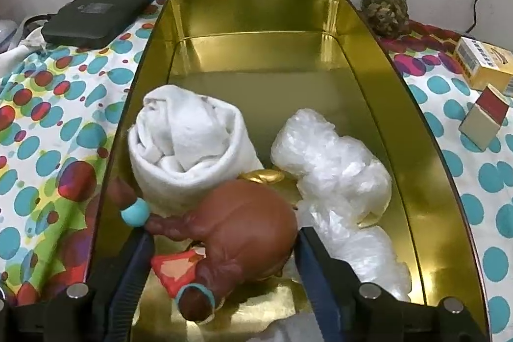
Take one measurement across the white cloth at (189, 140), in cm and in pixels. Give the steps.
True size ≈ 5.3 cm
Edges: (132, 168), (241, 115)
Size in the image = √((241 − 132)² + (168 − 115)²) = 121 px
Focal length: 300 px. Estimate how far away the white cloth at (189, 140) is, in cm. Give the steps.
Depth = focal length × true size ÷ size in the image = 300 × 5.3 ÷ 121 = 13.1 cm
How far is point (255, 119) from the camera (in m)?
0.204
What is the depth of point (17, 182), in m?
0.190
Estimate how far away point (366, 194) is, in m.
0.130
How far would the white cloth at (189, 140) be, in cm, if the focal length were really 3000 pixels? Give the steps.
Depth = focal length × true size ÷ size in the image = 3000 × 5.3 ÷ 121 = 131.4 cm
